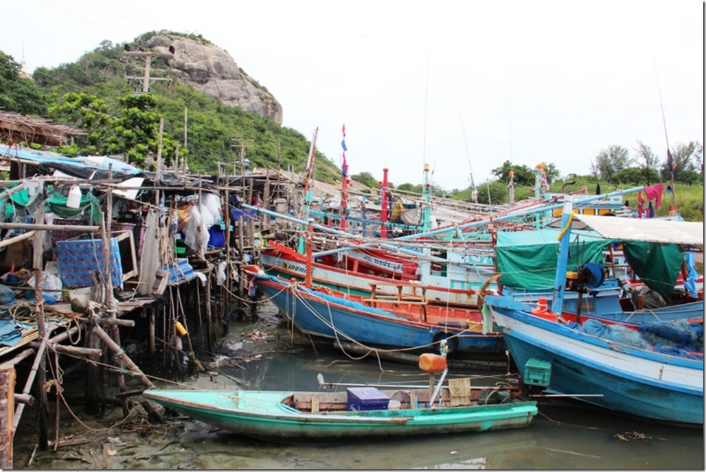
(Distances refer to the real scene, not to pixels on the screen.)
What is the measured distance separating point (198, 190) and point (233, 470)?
7.27 m

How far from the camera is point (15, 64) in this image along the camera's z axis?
29375mm

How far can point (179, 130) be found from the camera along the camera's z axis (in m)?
39.2

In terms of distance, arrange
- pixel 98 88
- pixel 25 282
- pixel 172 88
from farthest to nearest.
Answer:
pixel 172 88
pixel 98 88
pixel 25 282

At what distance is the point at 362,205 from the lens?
2141 centimetres

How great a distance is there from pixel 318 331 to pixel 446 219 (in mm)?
9889

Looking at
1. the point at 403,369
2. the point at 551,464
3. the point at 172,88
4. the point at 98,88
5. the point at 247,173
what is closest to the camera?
the point at 551,464

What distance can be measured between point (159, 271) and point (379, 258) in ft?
25.7

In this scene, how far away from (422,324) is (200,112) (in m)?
41.3

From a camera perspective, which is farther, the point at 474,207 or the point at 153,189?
the point at 474,207

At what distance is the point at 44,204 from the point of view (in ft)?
31.3

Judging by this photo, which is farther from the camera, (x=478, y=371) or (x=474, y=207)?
(x=474, y=207)

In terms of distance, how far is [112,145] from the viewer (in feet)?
69.5

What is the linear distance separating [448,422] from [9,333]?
20.8 feet

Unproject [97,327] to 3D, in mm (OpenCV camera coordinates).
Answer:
(-3717, 1336, 8258)

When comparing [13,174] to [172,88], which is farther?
[172,88]

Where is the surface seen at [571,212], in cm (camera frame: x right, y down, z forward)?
(393, -43, 1022)

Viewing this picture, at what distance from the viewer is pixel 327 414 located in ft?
27.3

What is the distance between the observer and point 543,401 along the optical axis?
1046cm

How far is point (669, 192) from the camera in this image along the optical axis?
27.8 metres

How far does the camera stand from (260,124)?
55.2m

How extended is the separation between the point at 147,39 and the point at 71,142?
5094cm

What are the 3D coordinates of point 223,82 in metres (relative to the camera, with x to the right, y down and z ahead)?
(-14.25, -16.89, 62.38)
